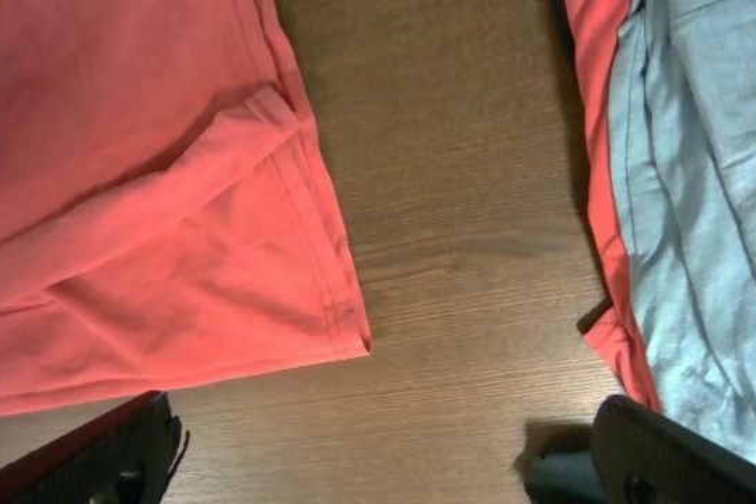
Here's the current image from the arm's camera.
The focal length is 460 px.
the light grey-blue garment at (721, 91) left-right offset from the jaws = 14.9 cm right
